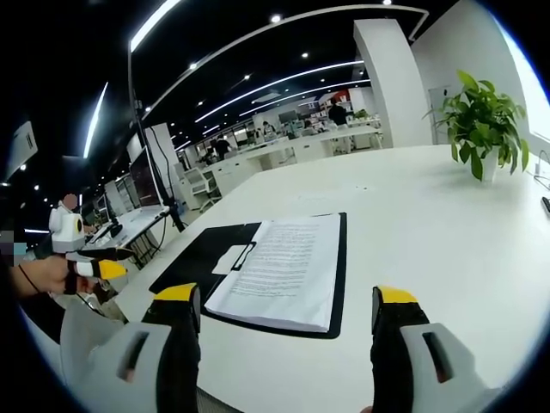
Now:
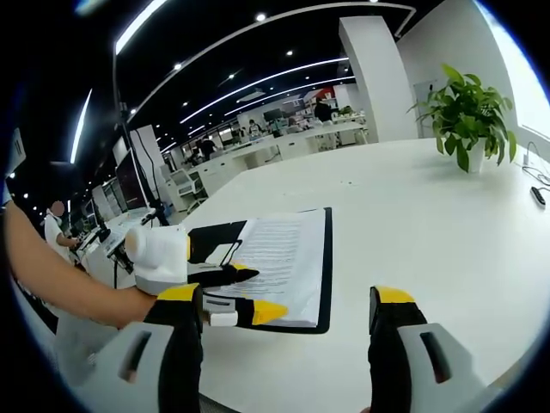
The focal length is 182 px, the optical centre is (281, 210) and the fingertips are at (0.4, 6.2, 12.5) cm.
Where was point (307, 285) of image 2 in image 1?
[320, 289]
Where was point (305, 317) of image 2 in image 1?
[317, 321]
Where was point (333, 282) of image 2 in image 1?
[345, 287]
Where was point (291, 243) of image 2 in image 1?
[305, 246]
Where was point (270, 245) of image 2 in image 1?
[284, 248]
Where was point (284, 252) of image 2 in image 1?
[298, 256]
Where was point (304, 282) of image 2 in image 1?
[317, 286]
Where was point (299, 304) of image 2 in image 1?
[311, 308]
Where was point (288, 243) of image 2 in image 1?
[302, 246]
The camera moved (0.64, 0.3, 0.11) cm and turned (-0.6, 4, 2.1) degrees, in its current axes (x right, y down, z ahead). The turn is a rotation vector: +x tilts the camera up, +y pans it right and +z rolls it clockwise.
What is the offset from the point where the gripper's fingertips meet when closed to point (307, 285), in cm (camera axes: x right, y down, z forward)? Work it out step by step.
Same point in image 1: (320, 289)
Lens distortion: small
Without the rotation = (320, 289) rotated by (0.6, -4, -2.1) degrees = (310, 285)
Shift in x = 310 - 307 = 3 px, too small to triangulate
Depth by eye ≈ 25.4 cm
Right of the camera ≈ 3.8 cm
Down from the camera ≈ 11.2 cm
From the fingertips = (right, down, depth) - fingertips = (3.8, 11.2, 25.4) - (0.4, 6.2, 12.5) = (3.4, 5.0, 12.9) cm
Between the fingers? no
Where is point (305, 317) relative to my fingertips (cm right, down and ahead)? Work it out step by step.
Same point in image 1: (317, 321)
Lens distortion: too large to triangulate
Depth by eye ≈ 20.5 cm
Right of the camera ≈ 3.1 cm
Down from the camera ≈ 13.8 cm
From the fingertips = (right, down, depth) - fingertips = (3.1, 13.8, 20.5) - (0.4, 6.2, 12.5) = (2.7, 7.6, 8.0) cm
Between the fingers? no
